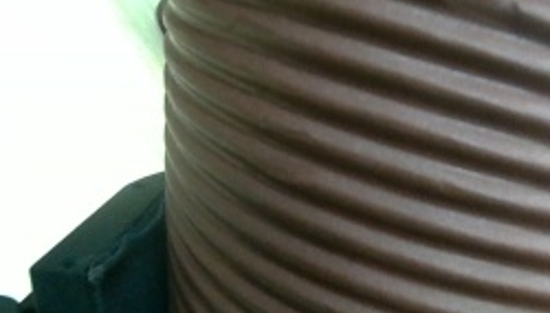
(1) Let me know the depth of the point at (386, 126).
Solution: The depth is 0.044 metres.
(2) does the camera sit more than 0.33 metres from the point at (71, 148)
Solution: no
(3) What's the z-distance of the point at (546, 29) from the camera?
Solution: That's 0.041 metres.
